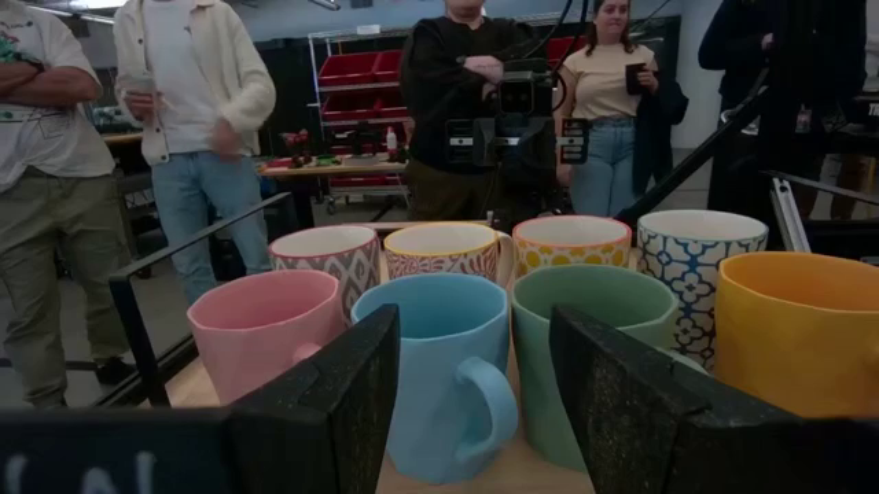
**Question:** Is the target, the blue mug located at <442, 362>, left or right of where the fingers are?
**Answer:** left

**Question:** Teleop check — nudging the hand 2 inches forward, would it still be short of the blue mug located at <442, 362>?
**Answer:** yes

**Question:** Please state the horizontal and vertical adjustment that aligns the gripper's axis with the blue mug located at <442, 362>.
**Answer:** left: 0.4 inches, down: 2.8 inches

